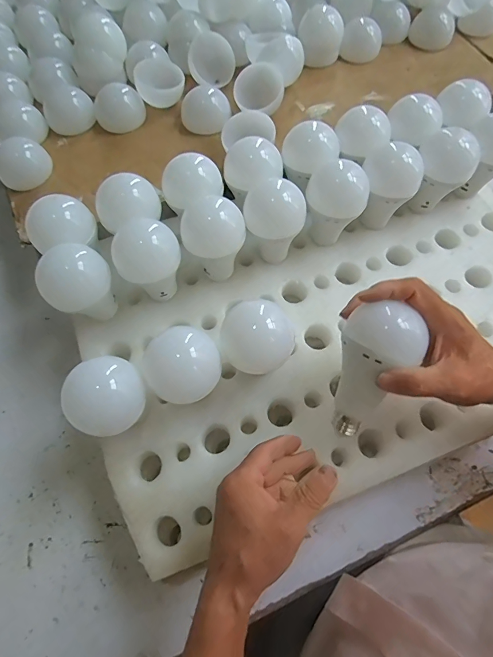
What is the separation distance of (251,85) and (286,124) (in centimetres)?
6.8

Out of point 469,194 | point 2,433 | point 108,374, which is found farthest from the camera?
point 469,194

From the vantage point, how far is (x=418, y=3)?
600mm

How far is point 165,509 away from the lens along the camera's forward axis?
0.350 meters

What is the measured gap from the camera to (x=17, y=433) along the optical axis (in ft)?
1.475

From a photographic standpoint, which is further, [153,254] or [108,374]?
[153,254]

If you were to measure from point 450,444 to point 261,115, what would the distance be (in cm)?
43.0

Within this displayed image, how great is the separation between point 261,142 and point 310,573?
1.500 ft

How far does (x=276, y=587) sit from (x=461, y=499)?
0.221 metres

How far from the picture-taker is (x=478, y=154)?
0.426 meters

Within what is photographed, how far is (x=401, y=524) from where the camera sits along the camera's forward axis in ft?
1.348

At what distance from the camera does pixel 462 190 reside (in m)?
0.501

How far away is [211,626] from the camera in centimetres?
25.2

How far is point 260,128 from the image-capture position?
1.550 feet

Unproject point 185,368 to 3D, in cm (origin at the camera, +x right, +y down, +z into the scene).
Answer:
(-5.1, 3.4, 32.2)

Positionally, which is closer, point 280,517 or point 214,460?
point 280,517

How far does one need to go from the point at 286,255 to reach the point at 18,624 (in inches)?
18.42

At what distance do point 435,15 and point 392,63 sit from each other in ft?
0.340

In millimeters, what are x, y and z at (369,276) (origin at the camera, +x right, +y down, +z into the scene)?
(145, -62, 456)

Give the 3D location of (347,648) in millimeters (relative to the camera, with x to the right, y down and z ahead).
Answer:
(84, 267, 322)

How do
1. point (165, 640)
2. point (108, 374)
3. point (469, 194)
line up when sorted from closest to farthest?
1. point (108, 374)
2. point (165, 640)
3. point (469, 194)

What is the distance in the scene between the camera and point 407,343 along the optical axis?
0.300m

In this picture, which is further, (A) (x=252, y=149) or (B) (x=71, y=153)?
(B) (x=71, y=153)
